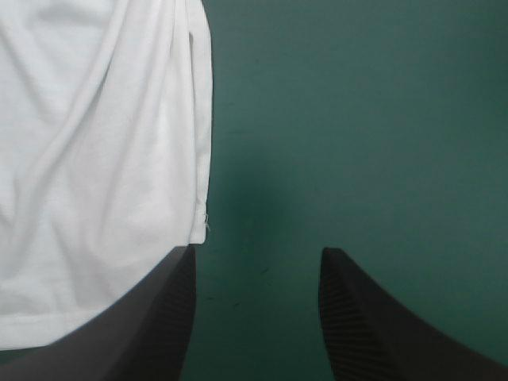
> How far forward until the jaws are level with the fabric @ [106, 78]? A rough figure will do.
7 in
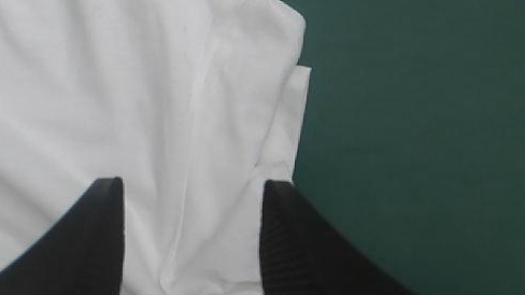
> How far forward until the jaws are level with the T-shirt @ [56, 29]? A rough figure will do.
9 in
